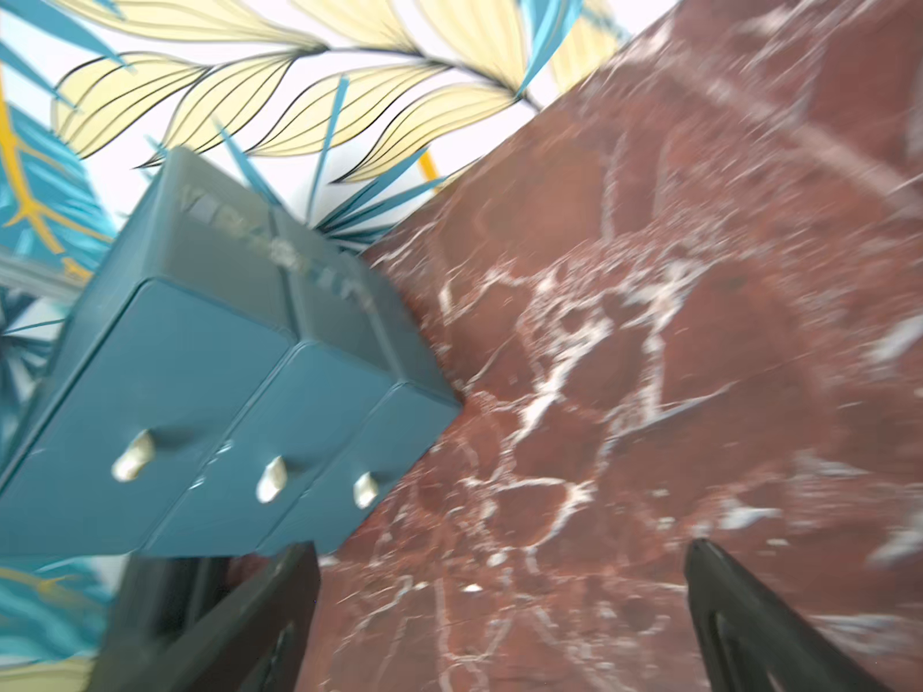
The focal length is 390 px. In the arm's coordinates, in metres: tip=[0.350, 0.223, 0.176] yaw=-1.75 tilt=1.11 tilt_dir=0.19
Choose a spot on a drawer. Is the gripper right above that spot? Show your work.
Drawer: pixel (313, 407)
Where the gripper would land: (677, 576)
Offset right in the image ~ -0.178 m
Offset up in the image ~ 0.089 m
Image right, in the arm's axes = (cos(yaw), sin(yaw)) = (cos(-1.75), sin(-1.75)) = (-0.178, -0.984)
Image up, in the arm's axes = (-sin(yaw), cos(yaw)) = (0.984, -0.178)
Move = offset right * image right + offset up * image up = -0.178 * (-0.178, -0.984) + 0.089 * (0.984, -0.178) = (0.119, 0.159) m
Target = tip + move = (0.350, 0.223) + (0.119, 0.159) = (0.469, 0.382) m
Distance to move = sqrt(0.119**2 + 0.159**2) = 0.199 m
Lined up (within 0.02 m)? 0.199 >= 0.02, so no
